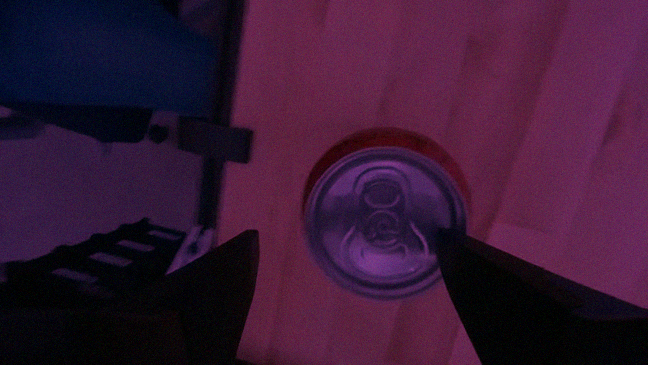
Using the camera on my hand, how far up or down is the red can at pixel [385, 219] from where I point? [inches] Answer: 0.3 inches up
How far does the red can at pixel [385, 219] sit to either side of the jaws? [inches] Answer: 0.4 inches to the right
